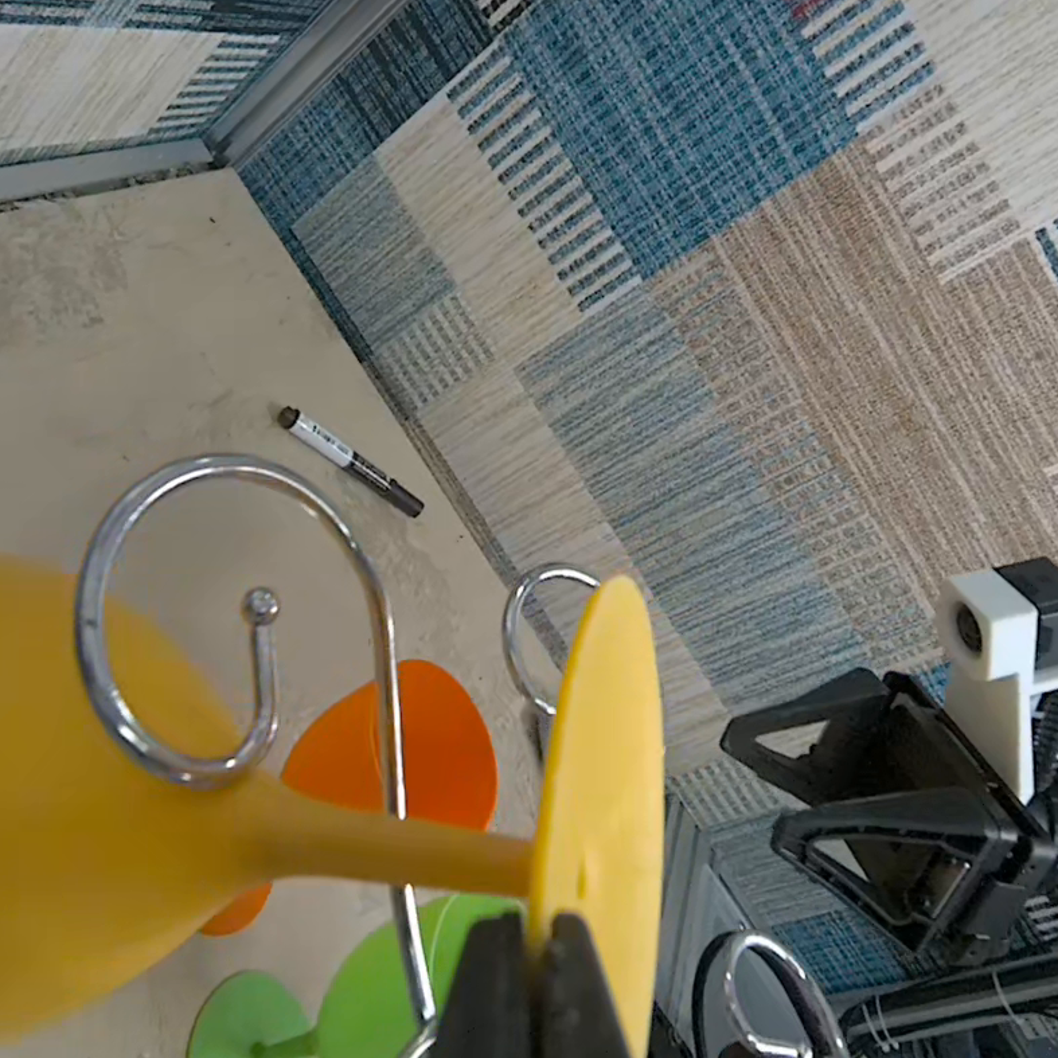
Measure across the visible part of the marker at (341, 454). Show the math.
Physical span ≈ 14.3 cm
Opposite edges: (279, 411), (421, 511)
Apparent span = sqrt((421 - 279)^2 + (511 - 411)^2) = 174 px
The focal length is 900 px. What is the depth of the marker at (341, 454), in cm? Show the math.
Depth = focal length * physical span / apparent span = 900 * 14.3 / 174 = 74.0 cm
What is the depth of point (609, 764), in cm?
12.4
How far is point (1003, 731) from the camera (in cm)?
36.7
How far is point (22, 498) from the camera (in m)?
0.494
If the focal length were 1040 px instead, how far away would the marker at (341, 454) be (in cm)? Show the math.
Depth = focal length * physical span / apparent span = 1040 * 14.3 / 174 = 85.5 cm
